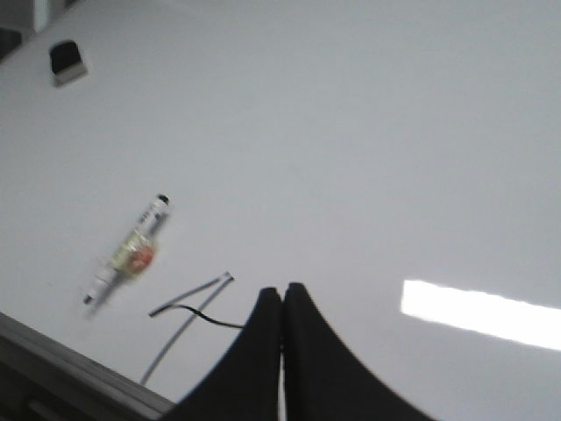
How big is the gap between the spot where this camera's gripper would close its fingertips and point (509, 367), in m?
0.240

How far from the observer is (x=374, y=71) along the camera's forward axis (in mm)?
525

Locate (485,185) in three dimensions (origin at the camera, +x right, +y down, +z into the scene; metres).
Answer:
(0.177, -0.014, 0.381)

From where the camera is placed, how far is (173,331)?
0.376 metres

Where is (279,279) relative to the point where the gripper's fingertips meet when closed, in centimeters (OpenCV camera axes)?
(-0.5, 3.7, 26.3)

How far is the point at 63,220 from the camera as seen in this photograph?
0.512 metres

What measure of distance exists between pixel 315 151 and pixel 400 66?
159 mm

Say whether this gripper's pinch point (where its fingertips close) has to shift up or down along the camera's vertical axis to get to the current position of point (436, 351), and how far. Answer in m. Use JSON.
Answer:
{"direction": "down", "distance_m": 0.074}

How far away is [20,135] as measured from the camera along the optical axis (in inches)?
26.38

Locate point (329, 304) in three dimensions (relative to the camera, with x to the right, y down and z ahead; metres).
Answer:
(0.037, 0.085, 0.352)

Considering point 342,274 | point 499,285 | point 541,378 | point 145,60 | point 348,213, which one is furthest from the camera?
point 145,60

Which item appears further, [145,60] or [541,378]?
[145,60]

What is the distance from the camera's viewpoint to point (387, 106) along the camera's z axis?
481mm

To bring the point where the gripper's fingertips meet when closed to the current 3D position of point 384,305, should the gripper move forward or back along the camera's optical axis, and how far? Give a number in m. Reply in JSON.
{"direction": "forward", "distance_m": 0.221}

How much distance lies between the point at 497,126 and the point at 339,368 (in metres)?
0.409

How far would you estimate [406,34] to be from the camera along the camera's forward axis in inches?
21.88

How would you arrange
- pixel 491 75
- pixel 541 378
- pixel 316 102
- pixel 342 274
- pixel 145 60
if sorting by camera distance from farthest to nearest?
pixel 145 60, pixel 316 102, pixel 491 75, pixel 342 274, pixel 541 378

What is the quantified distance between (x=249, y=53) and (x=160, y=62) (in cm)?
15.7

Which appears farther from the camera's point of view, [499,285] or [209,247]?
[209,247]

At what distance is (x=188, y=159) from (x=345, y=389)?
47.6 cm

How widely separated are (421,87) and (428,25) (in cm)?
12.3

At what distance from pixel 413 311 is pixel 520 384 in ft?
0.265

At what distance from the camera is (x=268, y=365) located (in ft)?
0.250

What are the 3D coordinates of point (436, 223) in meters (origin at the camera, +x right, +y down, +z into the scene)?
(0.131, 0.019, 0.371)

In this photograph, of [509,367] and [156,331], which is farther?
[156,331]

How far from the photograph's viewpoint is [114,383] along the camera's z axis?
1.167ft

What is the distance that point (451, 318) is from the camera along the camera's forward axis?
1.044 feet
